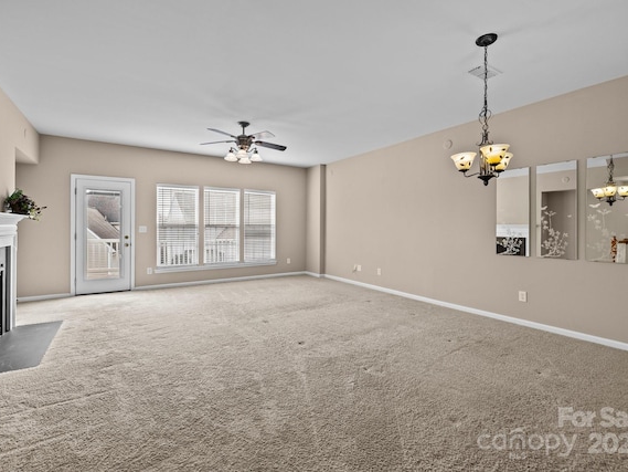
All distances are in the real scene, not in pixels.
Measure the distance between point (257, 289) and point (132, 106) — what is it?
3.70 metres

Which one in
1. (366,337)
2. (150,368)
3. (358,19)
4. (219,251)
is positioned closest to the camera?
(358,19)

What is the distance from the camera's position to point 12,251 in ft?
13.4

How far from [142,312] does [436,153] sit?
201 inches

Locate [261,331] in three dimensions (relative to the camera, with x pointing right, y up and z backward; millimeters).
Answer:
(-631, -1135, -3919)

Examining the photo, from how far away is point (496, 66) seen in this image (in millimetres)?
3169

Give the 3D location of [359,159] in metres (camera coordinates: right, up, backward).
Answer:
(0.97, 1.62, -6.93)

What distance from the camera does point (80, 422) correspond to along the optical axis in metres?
2.10

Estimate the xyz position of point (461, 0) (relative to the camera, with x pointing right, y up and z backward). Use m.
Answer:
(1.03, 1.63, -2.25)

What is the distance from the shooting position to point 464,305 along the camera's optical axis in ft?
15.9

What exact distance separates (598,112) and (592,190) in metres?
0.84

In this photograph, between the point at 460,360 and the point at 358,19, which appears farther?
the point at 460,360

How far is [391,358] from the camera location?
122 inches

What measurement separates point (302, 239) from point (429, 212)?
382 cm

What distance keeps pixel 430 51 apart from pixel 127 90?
10.8 feet

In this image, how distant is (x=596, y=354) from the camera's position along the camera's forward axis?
3.19m

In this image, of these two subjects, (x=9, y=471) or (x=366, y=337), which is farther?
(x=366, y=337)

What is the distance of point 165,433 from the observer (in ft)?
6.52

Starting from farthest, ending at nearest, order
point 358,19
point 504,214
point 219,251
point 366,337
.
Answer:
point 219,251
point 504,214
point 366,337
point 358,19

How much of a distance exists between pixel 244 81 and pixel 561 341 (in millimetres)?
4479

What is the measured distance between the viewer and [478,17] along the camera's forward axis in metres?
2.42

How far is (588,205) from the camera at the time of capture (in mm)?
3565

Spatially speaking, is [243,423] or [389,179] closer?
[243,423]
